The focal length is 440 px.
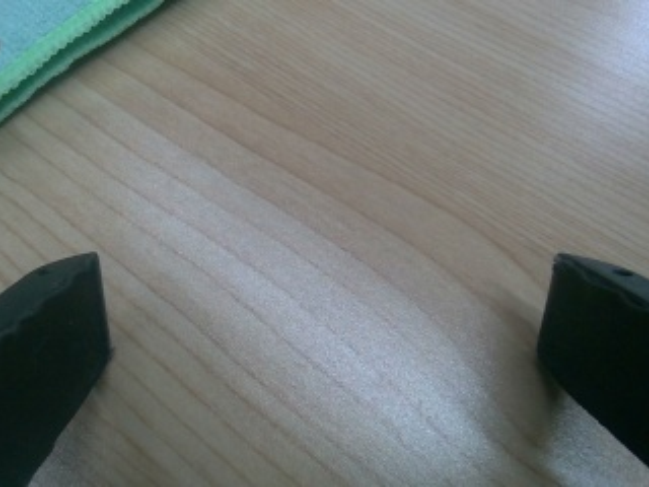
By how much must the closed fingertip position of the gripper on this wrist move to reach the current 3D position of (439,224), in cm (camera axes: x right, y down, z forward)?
(3.0, -1.1, 0.0)

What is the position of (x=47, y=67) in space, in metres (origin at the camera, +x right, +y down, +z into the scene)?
(-0.080, -0.051, 0.120)

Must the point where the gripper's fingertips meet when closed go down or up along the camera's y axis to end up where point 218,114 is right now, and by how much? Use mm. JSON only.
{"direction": "up", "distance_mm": 43}

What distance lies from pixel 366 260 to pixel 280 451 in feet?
0.151

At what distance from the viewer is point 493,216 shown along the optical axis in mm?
115

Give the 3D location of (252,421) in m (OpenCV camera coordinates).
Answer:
(-0.015, 0.036, 0.089)

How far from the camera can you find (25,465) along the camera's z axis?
58 millimetres

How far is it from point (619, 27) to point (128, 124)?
0.158m

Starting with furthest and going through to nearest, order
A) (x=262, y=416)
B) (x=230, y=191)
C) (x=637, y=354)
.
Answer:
(x=230, y=191), (x=262, y=416), (x=637, y=354)

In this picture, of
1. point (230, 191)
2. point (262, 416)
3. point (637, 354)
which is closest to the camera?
point (637, 354)

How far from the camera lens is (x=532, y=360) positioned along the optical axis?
0.100 m

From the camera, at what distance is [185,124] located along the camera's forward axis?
120 mm

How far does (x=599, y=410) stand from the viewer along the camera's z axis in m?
0.076

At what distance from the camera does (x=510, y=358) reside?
0.326 feet

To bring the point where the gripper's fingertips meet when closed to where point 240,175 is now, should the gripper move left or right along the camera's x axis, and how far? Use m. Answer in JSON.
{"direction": "left", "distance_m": 0.020}

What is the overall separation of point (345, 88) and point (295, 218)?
0.047 metres

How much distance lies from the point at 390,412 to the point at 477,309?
1.23 inches

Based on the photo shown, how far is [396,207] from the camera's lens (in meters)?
0.114

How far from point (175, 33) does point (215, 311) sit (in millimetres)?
94

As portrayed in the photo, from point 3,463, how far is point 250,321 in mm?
52

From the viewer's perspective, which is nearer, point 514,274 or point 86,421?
point 86,421

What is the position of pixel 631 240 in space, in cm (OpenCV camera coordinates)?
(7.5, -0.1, 11.5)

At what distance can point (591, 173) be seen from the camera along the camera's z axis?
124 millimetres

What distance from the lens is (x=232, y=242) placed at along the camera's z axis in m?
0.106

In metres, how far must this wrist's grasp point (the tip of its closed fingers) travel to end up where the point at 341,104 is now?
0.049
